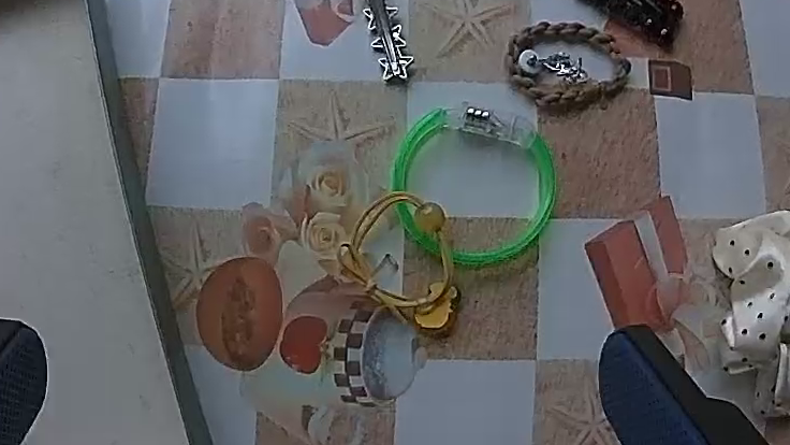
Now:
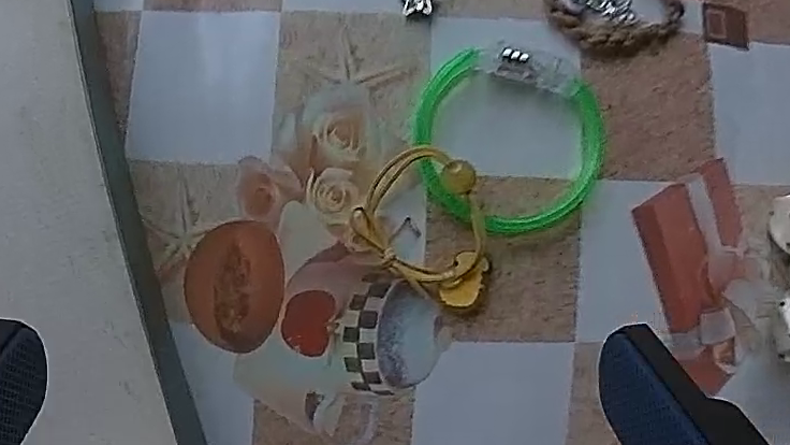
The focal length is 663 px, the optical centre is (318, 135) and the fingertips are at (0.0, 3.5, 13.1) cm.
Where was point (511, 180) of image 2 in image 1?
[477, 220]
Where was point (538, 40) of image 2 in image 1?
[499, 99]
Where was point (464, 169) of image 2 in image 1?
[434, 210]
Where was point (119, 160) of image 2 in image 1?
[141, 205]
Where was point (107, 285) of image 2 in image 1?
[129, 311]
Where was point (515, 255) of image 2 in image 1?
[481, 285]
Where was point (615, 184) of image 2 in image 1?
[569, 222]
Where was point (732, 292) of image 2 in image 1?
[680, 315]
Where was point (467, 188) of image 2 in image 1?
[437, 227]
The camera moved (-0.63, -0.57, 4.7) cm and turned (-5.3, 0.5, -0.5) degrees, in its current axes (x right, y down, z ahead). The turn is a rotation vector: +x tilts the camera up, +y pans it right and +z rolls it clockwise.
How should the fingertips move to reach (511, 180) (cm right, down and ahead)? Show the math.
In image 1: (477, 220)
Lens distortion: small
With the camera's turn undone = (477, 220) rotated by (5.3, -0.5, 0.5) degrees = (469, 159)
Parallax in x = 469 - 511 = -42 px
Pixels from centre = 469 - 318 = 151 px
Depth = (focal length * move right - pixels from centre * move ahead) / parallax = (663 * (-0.63) - 151 * 4.7) / (-42) = (-417.69 - 709.7) / (-42) = -1127.39 / (-42) = 26.8 cm
Right of the camera ≈ 8.1 cm
Down from the camera ≈ 1.8 cm
From the fingertips = (right, down, depth) - fingertips = (8.1, 1.8, 26.8) - (0.0, 3.5, 13.1) = (8.1, -1.7, 13.7) cm
Between the fingers? no
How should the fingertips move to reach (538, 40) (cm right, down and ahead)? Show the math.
In image 1: (499, 99)
Lens distortion: too large to triangulate
Depth ≈ 27.0 cm
Right of the camera ≈ 9.4 cm
Down from the camera ≈ -4.1 cm
From the fingertips = (right, down, depth) - fingertips = (9.4, -4.1, 27.0) - (0.0, 3.5, 13.1) = (9.4, -7.6, 13.9) cm
Between the fingers? no
